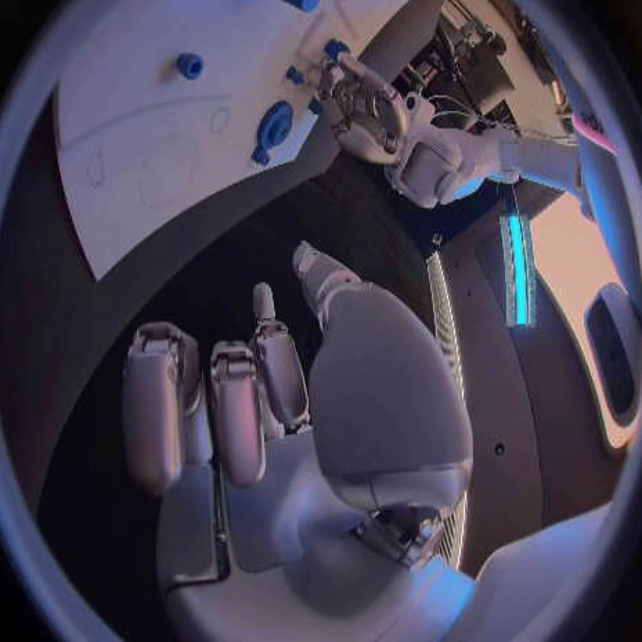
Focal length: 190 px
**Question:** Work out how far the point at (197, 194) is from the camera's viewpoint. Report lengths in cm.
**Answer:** About 17.5 centimeters.

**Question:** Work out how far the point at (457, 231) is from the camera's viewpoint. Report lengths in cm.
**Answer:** About 223.7 centimeters.

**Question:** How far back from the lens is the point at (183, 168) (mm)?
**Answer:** About 128 millimeters.

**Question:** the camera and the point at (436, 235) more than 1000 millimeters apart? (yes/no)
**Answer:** Yes.

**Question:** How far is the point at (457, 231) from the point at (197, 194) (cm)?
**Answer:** About 314.5 centimeters.

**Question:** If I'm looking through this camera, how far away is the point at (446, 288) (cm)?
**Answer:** About 205.6 centimeters.

